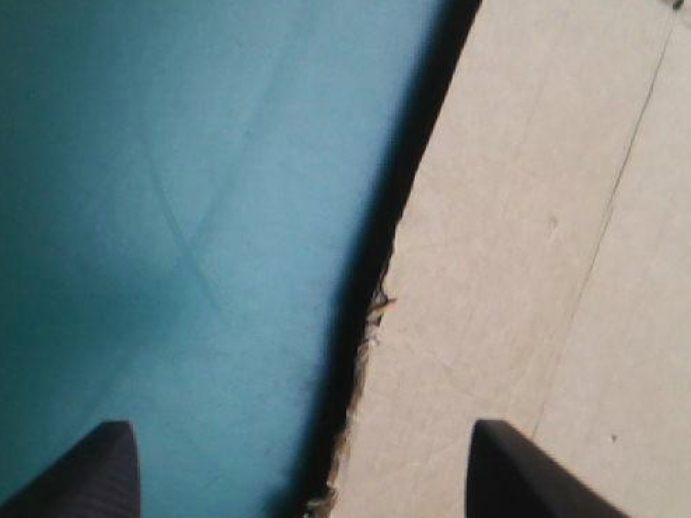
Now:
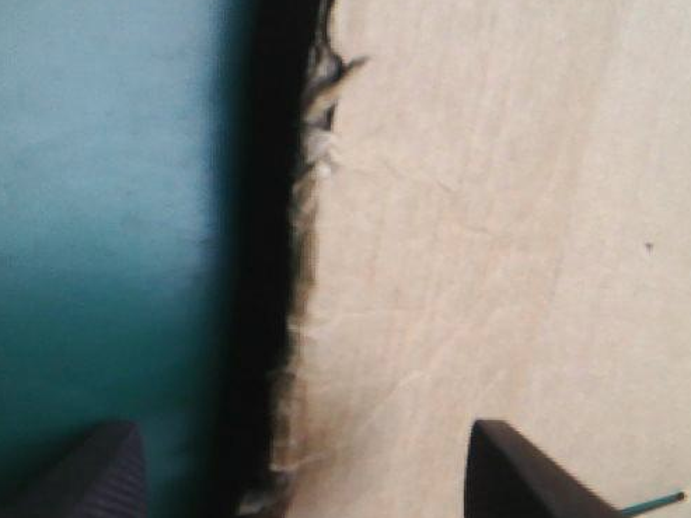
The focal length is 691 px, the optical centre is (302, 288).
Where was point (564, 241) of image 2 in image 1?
[536, 415]
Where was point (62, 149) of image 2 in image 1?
[264, 315]
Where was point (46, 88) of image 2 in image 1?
[264, 292]
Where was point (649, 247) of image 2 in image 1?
[614, 437]
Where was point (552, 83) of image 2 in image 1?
[527, 322]
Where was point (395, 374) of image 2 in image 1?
[406, 460]
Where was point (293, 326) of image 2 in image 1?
[349, 414]
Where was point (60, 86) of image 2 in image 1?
[269, 291]
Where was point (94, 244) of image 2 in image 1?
[267, 355]
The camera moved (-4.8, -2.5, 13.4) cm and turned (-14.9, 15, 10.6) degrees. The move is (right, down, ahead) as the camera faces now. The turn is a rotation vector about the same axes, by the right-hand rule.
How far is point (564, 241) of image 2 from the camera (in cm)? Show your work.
In image 1: (536, 415)
Lens distortion: small
With the camera's turn undone = (536, 415) rotated by (14.9, -15, -10.6) degrees = (348, 206)
Shift in x = 348 − 564 = -216 px
Pixels from centre = 348 − 302 = 46 px
Depth = (focal length × move right − pixels from centre × move ahead) / shift = (691 × (-4.8) − 46 × 13.4) / (-216) = (-3316.8 − 616.4) / (-216) = -3933.2 / (-216) = 18.2 cm
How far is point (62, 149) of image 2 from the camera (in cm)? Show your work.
In image 1: (264, 315)
Lens distortion: small
With the camera's turn undone = (264, 315) rotated by (14.9, -15, -10.6) degrees = (61, 154)
Shift in y = 154 − 149 = 5 px, too small to triangulate
Depth by eye ≈ 10.3 cm
